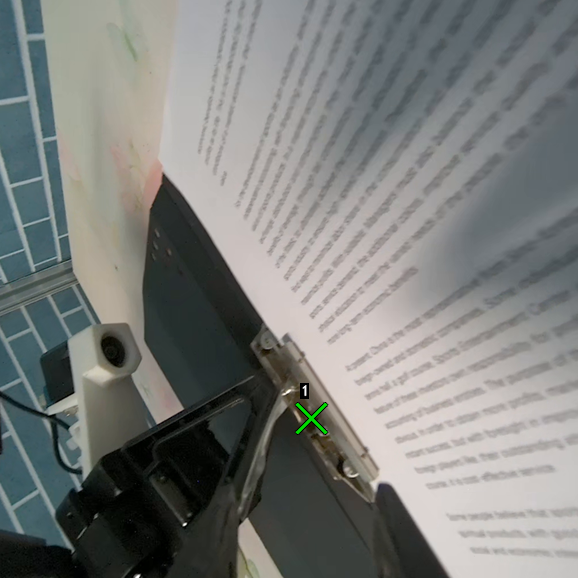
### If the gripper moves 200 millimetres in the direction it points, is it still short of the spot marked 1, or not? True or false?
False.

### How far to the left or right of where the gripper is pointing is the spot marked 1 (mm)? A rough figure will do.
Right: 9 millimetres.

